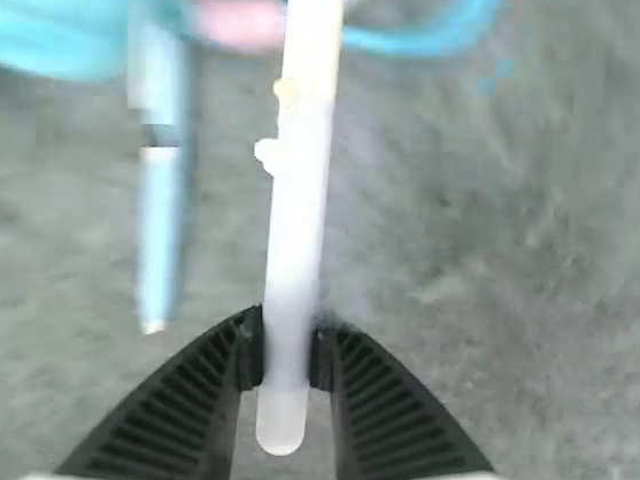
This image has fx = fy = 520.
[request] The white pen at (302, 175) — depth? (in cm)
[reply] 11.8 centimetres
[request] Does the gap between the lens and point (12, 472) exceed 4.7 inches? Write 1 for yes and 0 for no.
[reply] 1
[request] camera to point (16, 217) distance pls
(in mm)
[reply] 199 millimetres
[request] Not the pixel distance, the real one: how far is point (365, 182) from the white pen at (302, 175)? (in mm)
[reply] 97 millimetres
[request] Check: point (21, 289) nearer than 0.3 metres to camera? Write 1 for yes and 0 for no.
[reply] 1
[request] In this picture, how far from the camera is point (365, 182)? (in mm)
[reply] 212 millimetres
